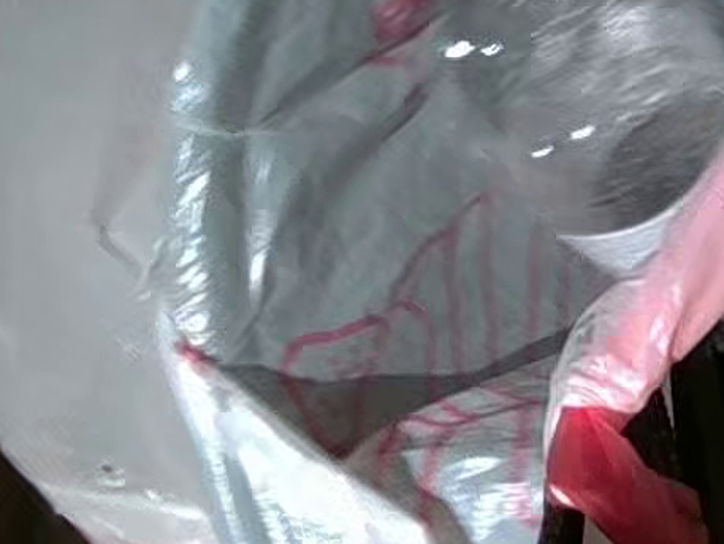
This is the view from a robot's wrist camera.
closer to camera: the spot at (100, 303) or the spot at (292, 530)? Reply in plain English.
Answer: the spot at (292, 530)
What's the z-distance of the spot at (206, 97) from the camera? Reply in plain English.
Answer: Roughly 8.6 in from the viewpoint.
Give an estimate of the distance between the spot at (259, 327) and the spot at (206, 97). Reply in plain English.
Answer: 1.9 in
